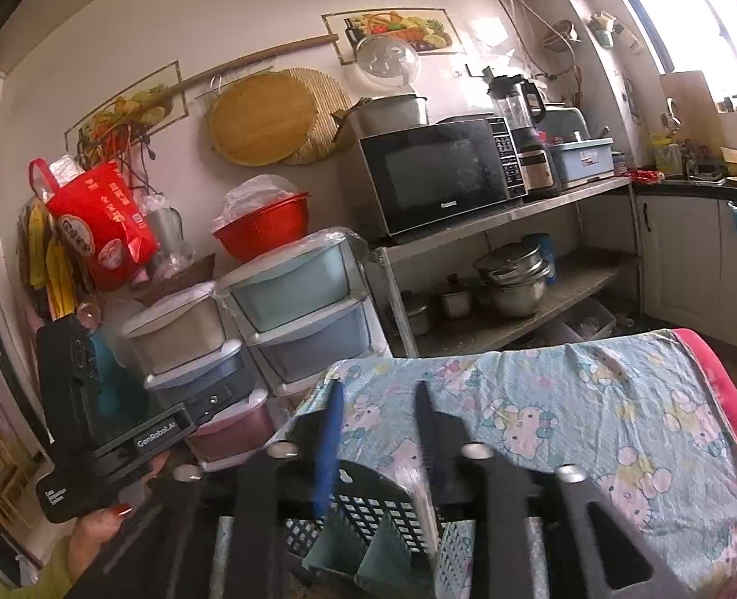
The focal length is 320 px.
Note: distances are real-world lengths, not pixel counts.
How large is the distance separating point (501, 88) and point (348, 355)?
0.97 metres

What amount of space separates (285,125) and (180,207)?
0.45m

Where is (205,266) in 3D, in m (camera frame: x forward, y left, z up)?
(0.779, 0.442, 0.094)

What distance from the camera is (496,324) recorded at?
3.089ft

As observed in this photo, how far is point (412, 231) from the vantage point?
768 mm

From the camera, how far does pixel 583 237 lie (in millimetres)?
1324

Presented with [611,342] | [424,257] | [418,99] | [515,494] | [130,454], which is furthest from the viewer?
[424,257]

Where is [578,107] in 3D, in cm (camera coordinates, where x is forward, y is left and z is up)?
(113.1, -105.4, 99.8)

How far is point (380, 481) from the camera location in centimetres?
21.3

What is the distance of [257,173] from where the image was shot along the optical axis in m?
0.96

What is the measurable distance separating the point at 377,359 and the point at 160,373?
610mm

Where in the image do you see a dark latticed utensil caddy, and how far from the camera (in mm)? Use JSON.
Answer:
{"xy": [381, 530], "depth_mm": 203}

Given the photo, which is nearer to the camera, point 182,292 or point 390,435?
point 390,435

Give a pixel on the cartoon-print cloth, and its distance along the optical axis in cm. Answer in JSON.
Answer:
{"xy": [613, 427], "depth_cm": 28.5}

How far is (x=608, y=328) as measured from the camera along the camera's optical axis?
0.91 metres

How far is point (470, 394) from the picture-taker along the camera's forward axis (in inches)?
18.72

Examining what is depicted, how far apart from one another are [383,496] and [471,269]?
1080 millimetres

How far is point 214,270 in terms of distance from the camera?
3.113 feet

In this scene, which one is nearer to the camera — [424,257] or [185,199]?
[185,199]
